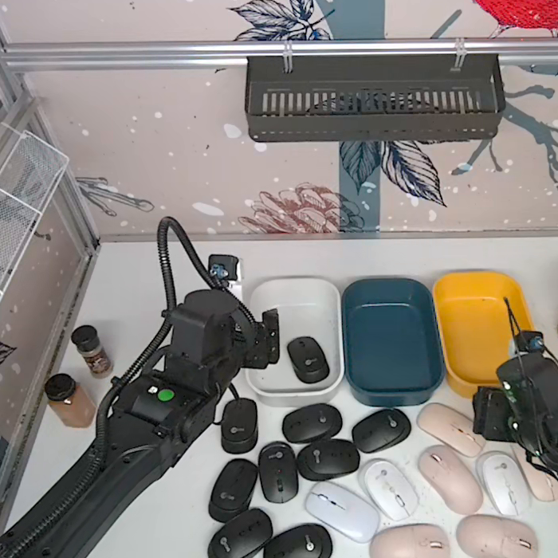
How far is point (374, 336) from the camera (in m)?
1.056
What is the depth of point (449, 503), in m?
0.864
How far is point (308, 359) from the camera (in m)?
0.997
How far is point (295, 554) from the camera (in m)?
0.812
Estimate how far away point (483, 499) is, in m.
0.873
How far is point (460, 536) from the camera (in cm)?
83.8
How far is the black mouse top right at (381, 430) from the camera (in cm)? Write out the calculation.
True size ~ 10.1 cm
Endpoints: (351, 440), (411, 420)
Apparent size = sqrt((411 - 351)**2 + (440 - 420)**2) = 63 px
Focal length ~ 580 px
Depth = focal length * true size / apparent size = 580 * 10.1 / 63 = 93.0 cm
